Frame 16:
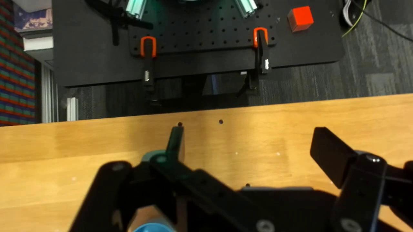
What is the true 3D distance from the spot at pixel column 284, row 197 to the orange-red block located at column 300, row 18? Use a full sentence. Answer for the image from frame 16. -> The orange-red block located at column 300, row 18 lies at a distance from the spot at pixel column 284, row 197 of about 51.7 cm.
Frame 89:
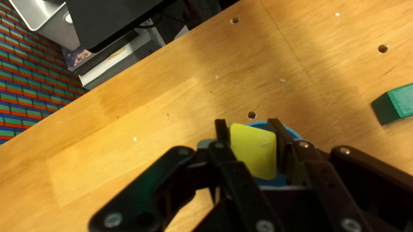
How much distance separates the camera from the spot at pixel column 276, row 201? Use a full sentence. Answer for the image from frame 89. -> The depth of the spot at pixel column 276, row 201 is 8.9 cm.
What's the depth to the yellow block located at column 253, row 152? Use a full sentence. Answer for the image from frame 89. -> Looking through the camera, the yellow block located at column 253, row 152 is about 14.5 cm away.
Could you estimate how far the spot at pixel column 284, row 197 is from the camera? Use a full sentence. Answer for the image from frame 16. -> Seen from the camera, the spot at pixel column 284, row 197 lies at a depth of 9.1 cm.
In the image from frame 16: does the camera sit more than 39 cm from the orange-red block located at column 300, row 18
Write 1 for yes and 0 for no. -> 1
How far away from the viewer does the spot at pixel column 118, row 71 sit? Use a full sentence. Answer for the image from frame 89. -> From the lens, the spot at pixel column 118, row 71 is about 98.5 cm away.
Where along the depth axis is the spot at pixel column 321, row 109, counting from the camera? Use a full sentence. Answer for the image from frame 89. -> The spot at pixel column 321, row 109 appears at a camera distance of 27.2 cm.
